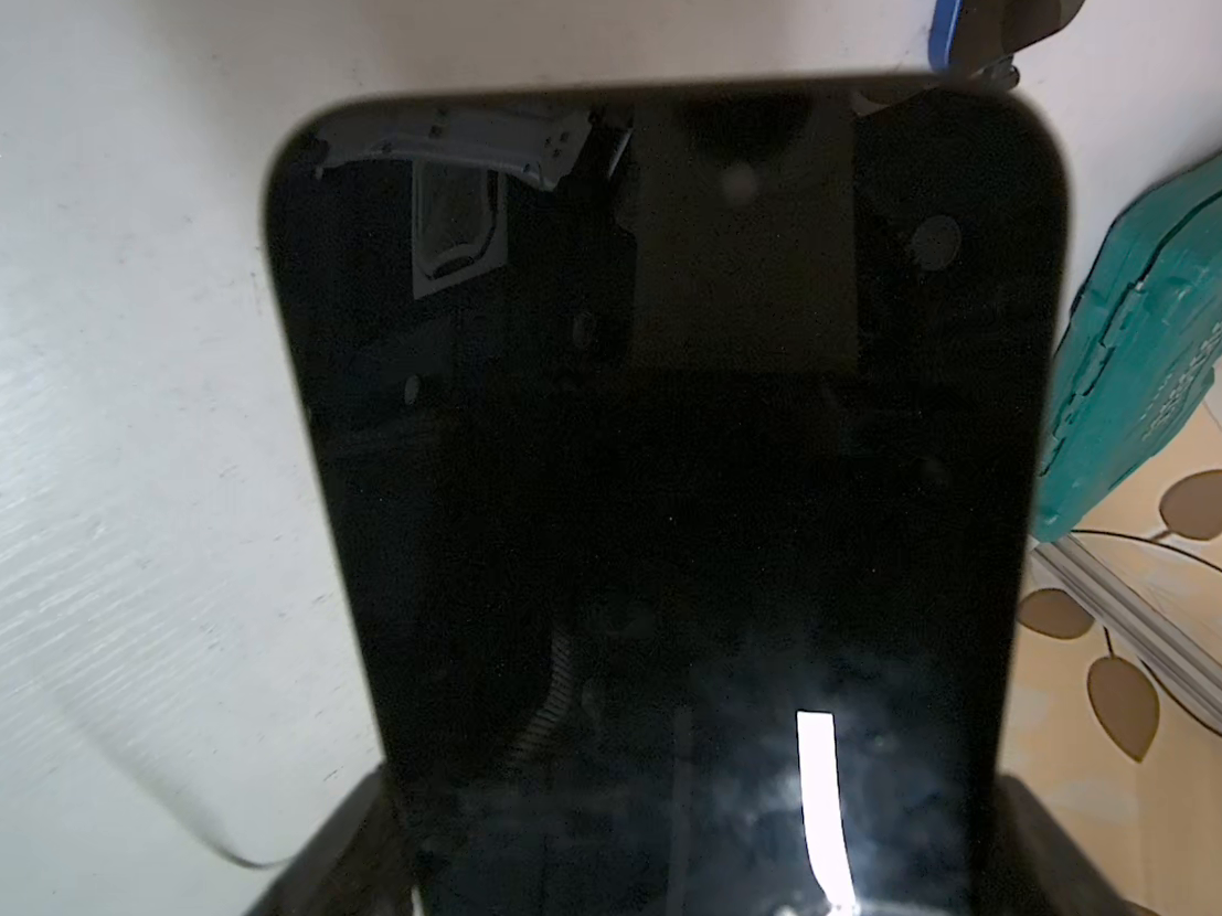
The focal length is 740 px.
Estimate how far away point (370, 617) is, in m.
0.081
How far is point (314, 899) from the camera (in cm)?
7.2
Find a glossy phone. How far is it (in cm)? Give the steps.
Location: (672, 482)
Opposite edges: (341, 571), (1022, 571)
Apparent size = 1022 - 341 = 681 px
Physical size ≈ 7.2 cm
Distance = focal length * physical size / apparent size = 740 * 7.2 / 681 = 7.8 cm
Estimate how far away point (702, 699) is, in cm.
8.3
